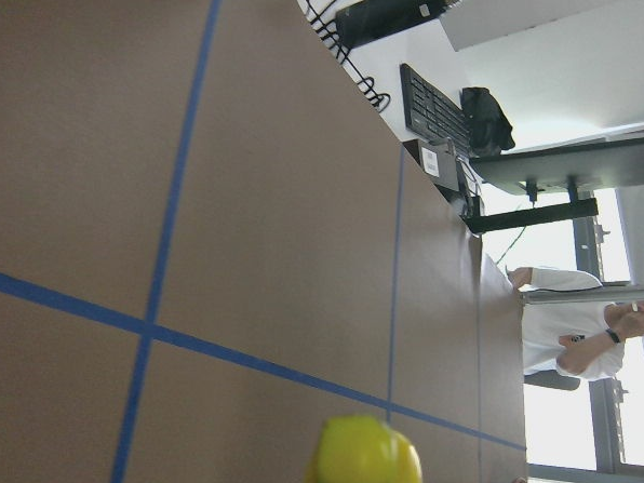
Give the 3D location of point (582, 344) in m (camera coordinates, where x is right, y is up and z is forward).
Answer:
(1.066, -0.420, 2.053)

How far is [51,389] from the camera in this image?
29.0cm

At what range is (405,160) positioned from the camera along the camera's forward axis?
0.798 m

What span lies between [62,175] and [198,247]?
0.391 ft

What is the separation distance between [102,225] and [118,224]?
0.012 metres

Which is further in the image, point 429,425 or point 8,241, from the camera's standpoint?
point 429,425

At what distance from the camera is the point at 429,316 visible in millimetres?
809

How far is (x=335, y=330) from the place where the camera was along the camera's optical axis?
1.848 feet

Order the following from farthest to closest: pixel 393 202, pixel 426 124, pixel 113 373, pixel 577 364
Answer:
1. pixel 577 364
2. pixel 426 124
3. pixel 393 202
4. pixel 113 373

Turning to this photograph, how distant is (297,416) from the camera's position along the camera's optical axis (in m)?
0.485

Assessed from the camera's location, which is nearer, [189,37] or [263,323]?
[189,37]

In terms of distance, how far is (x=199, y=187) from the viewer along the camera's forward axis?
1.345 ft

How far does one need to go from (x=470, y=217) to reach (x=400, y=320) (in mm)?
637

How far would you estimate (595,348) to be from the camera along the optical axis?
2034mm

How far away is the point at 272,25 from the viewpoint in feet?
1.721

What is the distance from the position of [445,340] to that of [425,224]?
204mm

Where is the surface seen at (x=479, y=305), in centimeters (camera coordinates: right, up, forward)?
(32.8, -13.3, 105.0)

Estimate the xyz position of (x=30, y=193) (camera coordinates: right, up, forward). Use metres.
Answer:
(-0.171, 0.028, 0.293)

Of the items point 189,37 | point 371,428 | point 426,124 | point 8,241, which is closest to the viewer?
point 371,428

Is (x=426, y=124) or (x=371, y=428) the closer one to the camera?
(x=371, y=428)

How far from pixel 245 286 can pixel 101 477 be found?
0.185 meters

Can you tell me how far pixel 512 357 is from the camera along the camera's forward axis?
124.1 centimetres

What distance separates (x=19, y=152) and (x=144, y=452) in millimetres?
208
